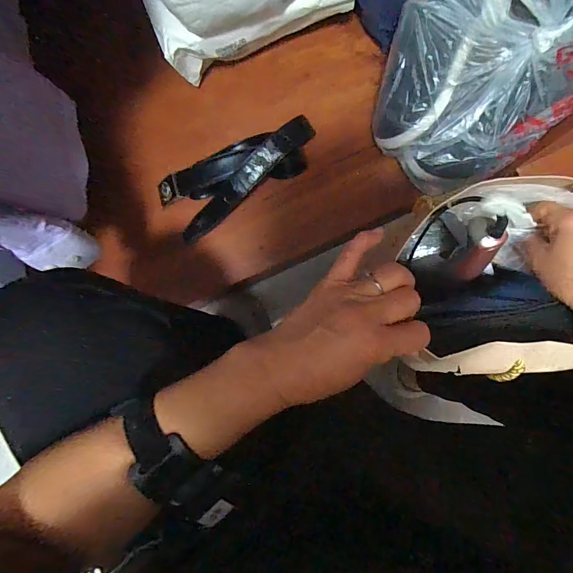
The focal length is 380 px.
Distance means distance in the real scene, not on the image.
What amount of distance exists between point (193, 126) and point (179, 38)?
13.0 centimetres

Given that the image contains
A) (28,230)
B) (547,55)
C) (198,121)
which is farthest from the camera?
(198,121)

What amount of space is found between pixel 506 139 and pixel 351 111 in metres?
0.23

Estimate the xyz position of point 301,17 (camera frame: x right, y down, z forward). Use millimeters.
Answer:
(20, -365, 484)

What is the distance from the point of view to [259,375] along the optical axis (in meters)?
0.25

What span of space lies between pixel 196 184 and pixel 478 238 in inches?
15.19

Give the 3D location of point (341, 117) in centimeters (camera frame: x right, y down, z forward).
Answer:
(8.8, -26.7, 56.7)

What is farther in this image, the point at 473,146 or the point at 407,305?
the point at 473,146

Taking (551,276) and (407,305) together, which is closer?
(407,305)

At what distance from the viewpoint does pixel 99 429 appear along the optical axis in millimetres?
254

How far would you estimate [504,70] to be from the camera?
1.404 feet

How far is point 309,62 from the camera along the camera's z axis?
579 mm

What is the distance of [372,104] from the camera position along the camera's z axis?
0.57 meters

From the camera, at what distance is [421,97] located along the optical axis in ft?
1.48

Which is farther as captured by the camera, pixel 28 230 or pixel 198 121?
pixel 198 121

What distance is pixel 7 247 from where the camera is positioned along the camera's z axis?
0.34 metres

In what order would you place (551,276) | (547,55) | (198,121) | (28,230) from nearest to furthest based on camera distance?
(551,276), (28,230), (547,55), (198,121)

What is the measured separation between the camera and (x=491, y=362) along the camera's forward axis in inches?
11.97

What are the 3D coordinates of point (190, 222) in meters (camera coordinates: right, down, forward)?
(-0.143, -0.098, 0.568)

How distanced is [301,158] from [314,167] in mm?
27

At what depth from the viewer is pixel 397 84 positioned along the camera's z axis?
464mm

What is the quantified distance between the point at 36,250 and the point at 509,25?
582mm

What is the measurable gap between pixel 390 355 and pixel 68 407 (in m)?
0.31
